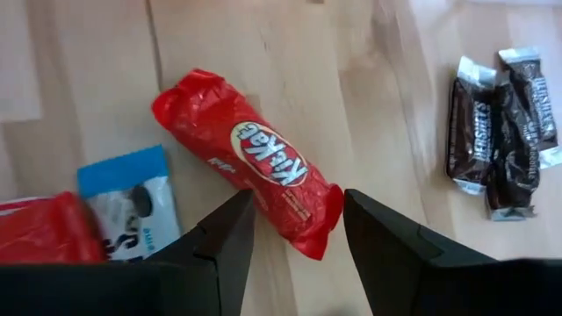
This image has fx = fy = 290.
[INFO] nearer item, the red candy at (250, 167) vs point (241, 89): The red candy at (250, 167)
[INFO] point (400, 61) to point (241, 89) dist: 9.5 cm
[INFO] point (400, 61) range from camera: 16.3 cm
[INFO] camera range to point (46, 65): 11.3 cm
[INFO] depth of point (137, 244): 10.9 cm
